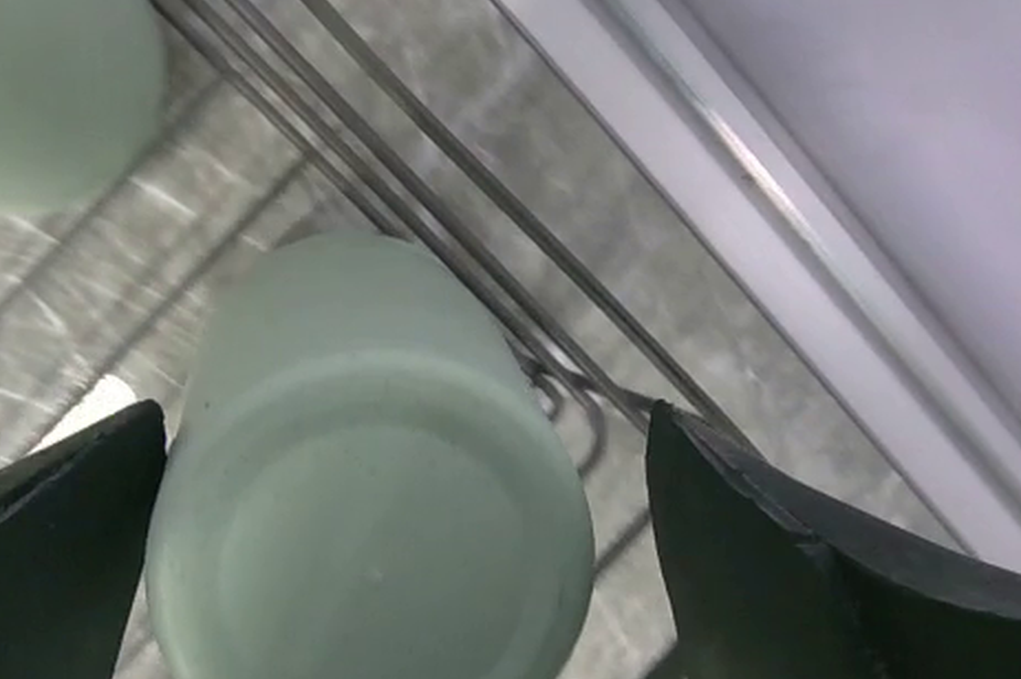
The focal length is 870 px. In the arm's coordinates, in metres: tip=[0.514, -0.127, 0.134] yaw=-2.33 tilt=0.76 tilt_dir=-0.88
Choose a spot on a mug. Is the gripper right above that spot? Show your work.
Mug: at (367, 567)
Where the gripper would land: (400, 429)
Error right in the picture ≈ -0.007 m
Error up in the picture ≈ -0.008 m
Picture right, in the arm's axes = (cos(yaw), sin(yaw)) = (cos(-2.33), sin(-2.33)) = (-0.688, -0.725)
Picture up, in the arm's axes = (-sin(yaw), cos(yaw)) = (0.725, -0.688)
Move = error right × picture right + error up × picture up = -0.007 × (-0.688, -0.725) + (-0.008) × (0.725, -0.688) = (-0.001, 0.011) m
New position = tip + move = (0.514, -0.127) + (-0.001, 0.011) = (0.513, -0.116) m
Length of the move = √((-0.001)² + 0.011²) = 0.011 m
Lined up (within 0.02 m)? 0.011 < 0.02, so yes
